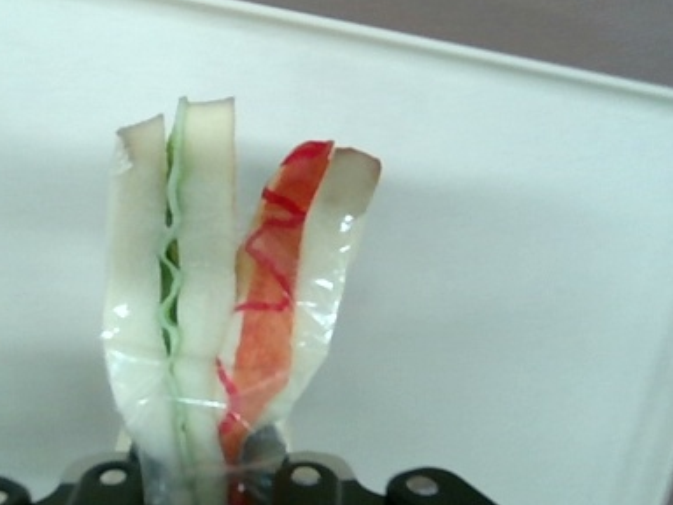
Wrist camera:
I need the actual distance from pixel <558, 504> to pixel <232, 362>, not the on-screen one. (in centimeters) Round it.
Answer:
25 cm
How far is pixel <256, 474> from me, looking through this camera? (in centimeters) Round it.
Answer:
13 cm
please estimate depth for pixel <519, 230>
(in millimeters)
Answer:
282 mm
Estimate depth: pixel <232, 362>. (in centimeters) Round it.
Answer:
13 cm
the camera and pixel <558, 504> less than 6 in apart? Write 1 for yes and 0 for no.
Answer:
0
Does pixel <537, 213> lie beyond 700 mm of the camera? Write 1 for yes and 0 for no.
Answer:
0
